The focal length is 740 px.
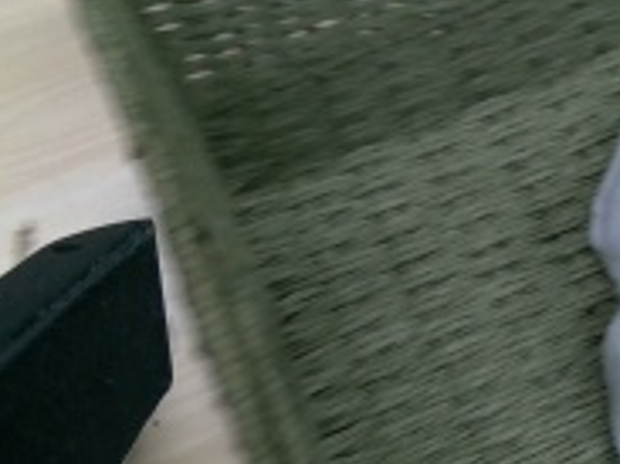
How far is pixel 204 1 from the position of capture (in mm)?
229

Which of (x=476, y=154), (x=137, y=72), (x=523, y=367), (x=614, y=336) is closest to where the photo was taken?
(x=137, y=72)

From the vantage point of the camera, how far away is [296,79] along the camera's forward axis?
0.924 feet

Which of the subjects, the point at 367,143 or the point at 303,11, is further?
the point at 367,143

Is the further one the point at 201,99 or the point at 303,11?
the point at 201,99

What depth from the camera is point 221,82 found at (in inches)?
10.65

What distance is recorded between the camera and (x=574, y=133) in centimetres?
26.6

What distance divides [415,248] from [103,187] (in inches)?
4.58

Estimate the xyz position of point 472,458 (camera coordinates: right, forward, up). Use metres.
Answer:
(0.055, 0.240, -0.077)

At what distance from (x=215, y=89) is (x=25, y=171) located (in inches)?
3.05

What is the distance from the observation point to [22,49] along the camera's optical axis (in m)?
0.307

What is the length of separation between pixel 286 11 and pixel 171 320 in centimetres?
11.3

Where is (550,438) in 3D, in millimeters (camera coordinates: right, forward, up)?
(82, 239, -71)

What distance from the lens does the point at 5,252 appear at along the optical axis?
28.6cm

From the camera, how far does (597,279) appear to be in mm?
250

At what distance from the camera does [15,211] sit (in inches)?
11.41

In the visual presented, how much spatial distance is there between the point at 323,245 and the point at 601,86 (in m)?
0.123

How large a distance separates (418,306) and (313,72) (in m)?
0.097

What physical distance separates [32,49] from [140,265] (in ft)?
0.795

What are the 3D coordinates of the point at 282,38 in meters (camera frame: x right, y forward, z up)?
(-0.008, 0.260, 0.066)

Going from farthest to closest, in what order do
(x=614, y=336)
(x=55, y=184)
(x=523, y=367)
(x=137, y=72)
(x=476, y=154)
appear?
(x=55, y=184)
(x=476, y=154)
(x=523, y=367)
(x=614, y=336)
(x=137, y=72)

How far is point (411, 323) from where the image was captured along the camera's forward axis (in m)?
0.255

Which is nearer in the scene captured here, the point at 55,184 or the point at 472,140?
the point at 472,140
